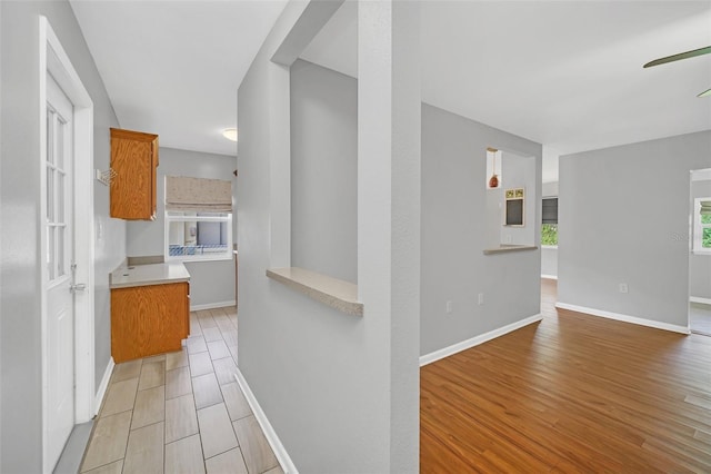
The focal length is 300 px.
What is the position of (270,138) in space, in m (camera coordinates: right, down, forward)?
(-0.53, -0.61, 1.84)

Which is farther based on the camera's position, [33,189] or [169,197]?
[169,197]

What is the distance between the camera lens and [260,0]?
1.61 meters

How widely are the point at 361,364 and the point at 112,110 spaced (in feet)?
12.1

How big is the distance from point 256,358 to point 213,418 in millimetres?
473

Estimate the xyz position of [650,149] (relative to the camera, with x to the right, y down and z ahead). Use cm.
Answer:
(409, -121, 409)

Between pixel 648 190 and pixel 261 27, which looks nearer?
pixel 261 27

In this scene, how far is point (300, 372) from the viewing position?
1.50 metres

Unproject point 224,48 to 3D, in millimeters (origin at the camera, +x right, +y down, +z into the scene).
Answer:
(-913, -1317, 2064)

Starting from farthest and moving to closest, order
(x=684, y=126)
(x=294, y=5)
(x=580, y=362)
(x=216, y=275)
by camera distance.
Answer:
(x=216, y=275)
(x=684, y=126)
(x=580, y=362)
(x=294, y=5)

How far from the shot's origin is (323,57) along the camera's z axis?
7.10 feet

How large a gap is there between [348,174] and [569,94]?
2238 millimetres

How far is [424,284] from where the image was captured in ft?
9.57

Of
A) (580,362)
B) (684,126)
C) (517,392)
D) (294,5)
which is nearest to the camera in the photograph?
(294,5)

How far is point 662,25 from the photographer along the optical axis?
71.0 inches

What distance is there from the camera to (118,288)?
285 cm

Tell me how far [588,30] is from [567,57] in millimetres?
297

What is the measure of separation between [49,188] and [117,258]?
82.6 inches

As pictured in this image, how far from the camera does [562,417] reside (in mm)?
2092

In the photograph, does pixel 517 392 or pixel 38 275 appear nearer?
pixel 38 275

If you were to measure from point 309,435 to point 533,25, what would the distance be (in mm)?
2631

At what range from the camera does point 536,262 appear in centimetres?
423

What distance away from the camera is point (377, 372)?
0.97 m
